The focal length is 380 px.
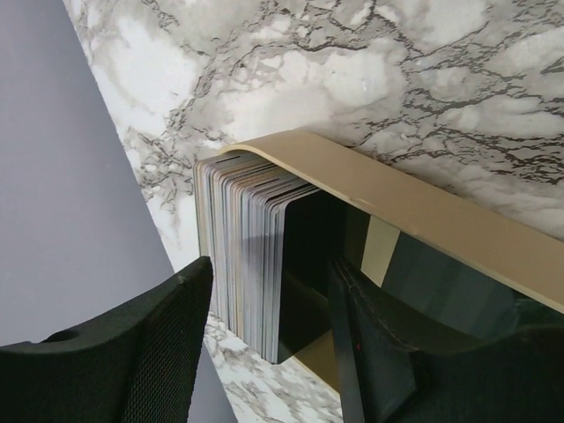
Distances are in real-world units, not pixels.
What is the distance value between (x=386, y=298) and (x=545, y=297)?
42 mm

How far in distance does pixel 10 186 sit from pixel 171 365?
310mm

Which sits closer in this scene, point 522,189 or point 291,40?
point 522,189

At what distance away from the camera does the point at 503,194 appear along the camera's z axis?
0.137 meters

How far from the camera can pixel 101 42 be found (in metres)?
0.304

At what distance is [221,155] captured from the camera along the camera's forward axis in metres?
0.166

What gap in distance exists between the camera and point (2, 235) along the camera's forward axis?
0.314 m

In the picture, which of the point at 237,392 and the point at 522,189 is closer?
the point at 522,189

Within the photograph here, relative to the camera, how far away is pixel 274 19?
181mm

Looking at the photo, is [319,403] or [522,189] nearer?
[522,189]

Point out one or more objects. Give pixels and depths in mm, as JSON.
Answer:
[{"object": "tan card box", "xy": [475, 239], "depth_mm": 117}]

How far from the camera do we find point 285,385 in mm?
294

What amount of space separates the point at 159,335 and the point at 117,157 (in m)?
0.336

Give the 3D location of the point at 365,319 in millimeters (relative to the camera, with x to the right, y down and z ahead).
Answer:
(19, 24, 85)

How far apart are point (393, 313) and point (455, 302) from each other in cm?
8.3

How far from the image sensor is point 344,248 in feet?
0.559

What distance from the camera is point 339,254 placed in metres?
0.170

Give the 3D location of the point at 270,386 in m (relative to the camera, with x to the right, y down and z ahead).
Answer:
(-0.010, 0.144, 0.312)
